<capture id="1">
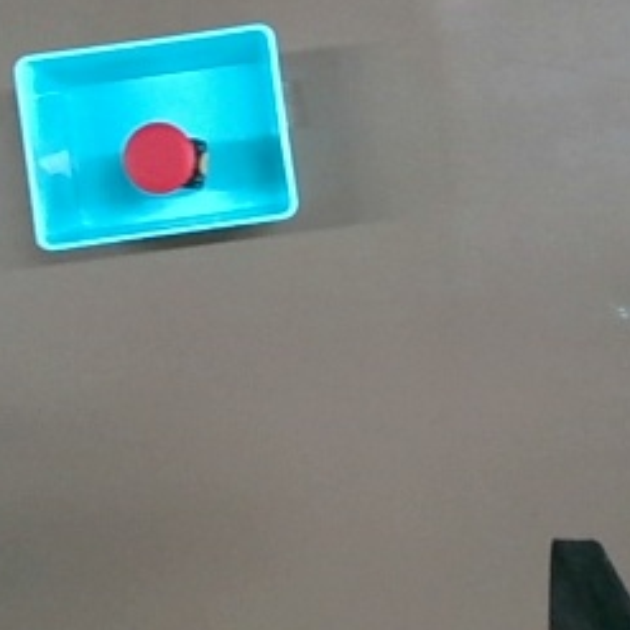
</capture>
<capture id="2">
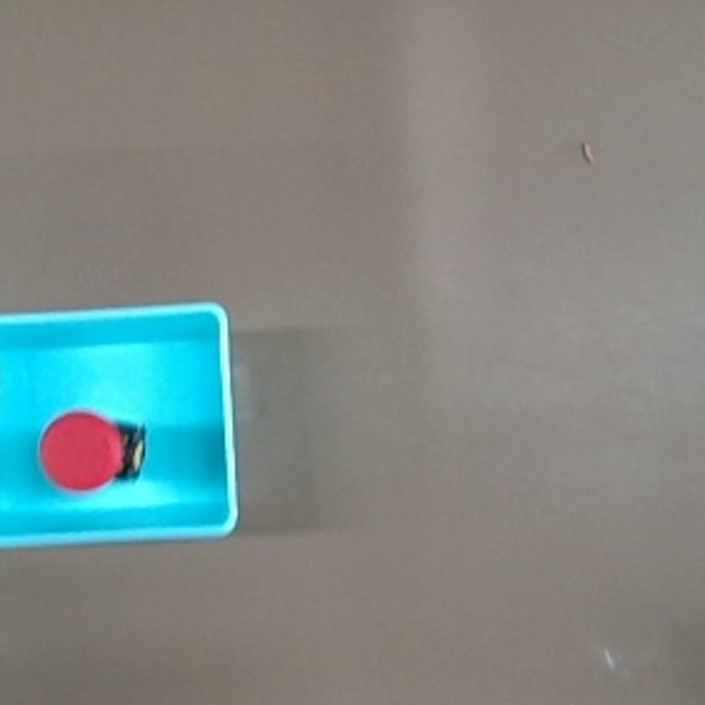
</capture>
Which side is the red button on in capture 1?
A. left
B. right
A

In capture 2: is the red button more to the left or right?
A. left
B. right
A

